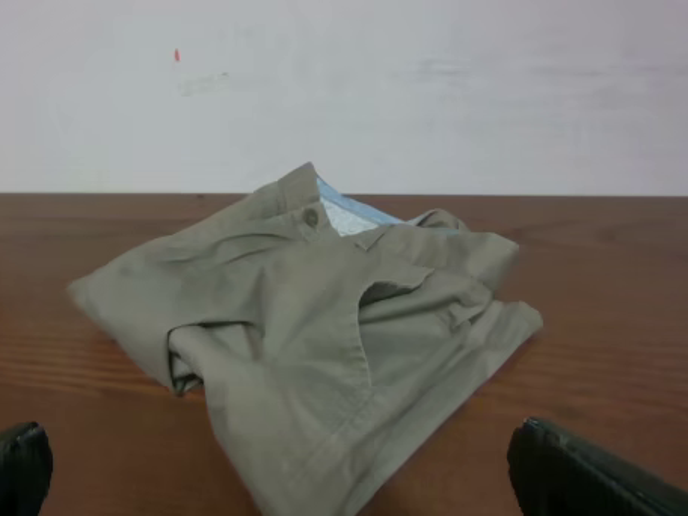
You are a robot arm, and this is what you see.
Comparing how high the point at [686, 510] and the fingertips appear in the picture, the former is lower.
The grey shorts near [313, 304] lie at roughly 329 mm from the camera.
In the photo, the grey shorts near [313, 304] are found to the right of the gripper.
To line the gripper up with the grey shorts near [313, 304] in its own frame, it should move 21 mm to the right and 91 mm down.
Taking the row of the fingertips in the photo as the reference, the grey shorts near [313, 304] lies above it.
